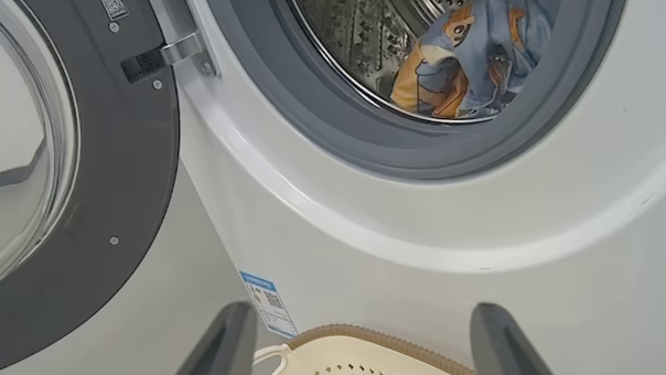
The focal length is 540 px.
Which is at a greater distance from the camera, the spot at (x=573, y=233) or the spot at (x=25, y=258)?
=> The spot at (x=25, y=258).
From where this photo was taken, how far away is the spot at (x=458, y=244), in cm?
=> About 43.0 cm.
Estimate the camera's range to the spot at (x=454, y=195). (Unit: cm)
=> About 40.9 cm.
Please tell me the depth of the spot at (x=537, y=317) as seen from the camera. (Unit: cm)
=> About 39.6 cm.
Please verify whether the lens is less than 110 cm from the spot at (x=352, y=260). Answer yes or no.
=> Yes.
